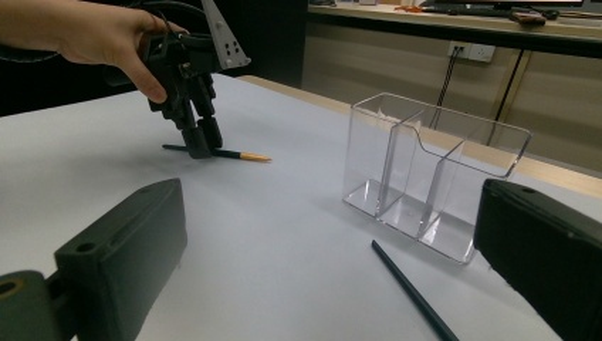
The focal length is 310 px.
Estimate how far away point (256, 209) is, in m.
0.301
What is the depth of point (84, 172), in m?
0.353
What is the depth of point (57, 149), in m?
0.397
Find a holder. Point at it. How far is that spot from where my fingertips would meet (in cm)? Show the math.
Where the fingertips would meet: at (324, 187), depth ≈ 11.2 cm
Holder: at (406, 175), depth ≈ 24.8 cm
Forward = object depth − fingertip depth = 24.8 − 11.2 = 13.6 cm
Right of the fingertips ≈ 7.7 cm
Down from the fingertips ≈ -0.2 cm
Distance = √(forward² + right² + down²) = √(13.6² + 7.7² + (-0.2)²) = 15.6 cm
